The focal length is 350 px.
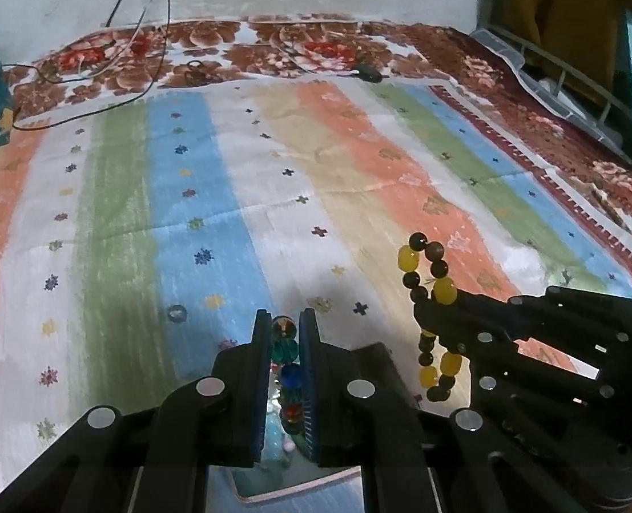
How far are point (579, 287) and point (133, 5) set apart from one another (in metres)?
1.196

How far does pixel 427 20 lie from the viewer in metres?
1.035

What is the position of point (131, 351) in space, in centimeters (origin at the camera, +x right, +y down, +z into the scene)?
(-17.4, 9.3, 29.3)

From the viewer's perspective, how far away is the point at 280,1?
84.4 centimetres

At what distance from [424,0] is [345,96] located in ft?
2.269

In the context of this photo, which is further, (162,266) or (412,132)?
(412,132)

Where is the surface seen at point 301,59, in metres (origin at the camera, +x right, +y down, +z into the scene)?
(-0.030, -0.508, 0.806)

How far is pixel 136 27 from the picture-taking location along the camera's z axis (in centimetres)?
73.6

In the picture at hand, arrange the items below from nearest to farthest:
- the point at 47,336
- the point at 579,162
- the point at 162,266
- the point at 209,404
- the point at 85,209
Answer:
the point at 209,404
the point at 47,336
the point at 162,266
the point at 85,209
the point at 579,162

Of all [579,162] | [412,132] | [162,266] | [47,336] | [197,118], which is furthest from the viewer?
[579,162]

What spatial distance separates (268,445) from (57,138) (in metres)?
0.622

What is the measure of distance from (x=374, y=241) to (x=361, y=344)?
145 mm

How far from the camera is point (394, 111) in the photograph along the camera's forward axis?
0.707 metres

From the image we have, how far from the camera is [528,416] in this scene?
0.327 feet

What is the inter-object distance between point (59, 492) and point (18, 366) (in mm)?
330

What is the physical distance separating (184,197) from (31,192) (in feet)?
0.864

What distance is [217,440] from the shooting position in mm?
66

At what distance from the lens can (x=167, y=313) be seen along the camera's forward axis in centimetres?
33.1

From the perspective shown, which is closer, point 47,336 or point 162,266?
point 47,336

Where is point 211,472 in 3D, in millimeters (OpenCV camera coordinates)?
(-79, 175, 234)

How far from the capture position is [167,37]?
0.758 metres

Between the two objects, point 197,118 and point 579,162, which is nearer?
point 197,118

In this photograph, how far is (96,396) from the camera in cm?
25.4
